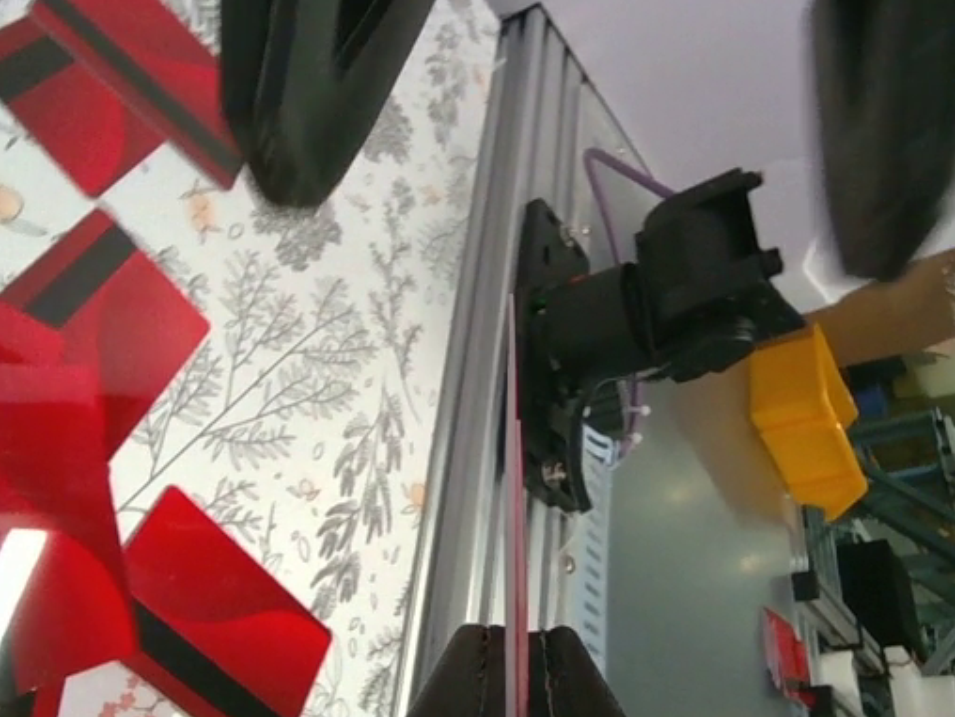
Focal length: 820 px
Sweeping your eyes across this photo in one direction, from which side, left or right, should you start so that the red credit card at pixel (27, 601) is seen before the red vip card at pixel (232, 653)?
Options: right | left
left
In this frame rotated by 180 degrees, is the red vip card at pixel (232, 653) to the right or left of the red credit card at pixel (27, 601)?
Options: left | right
left
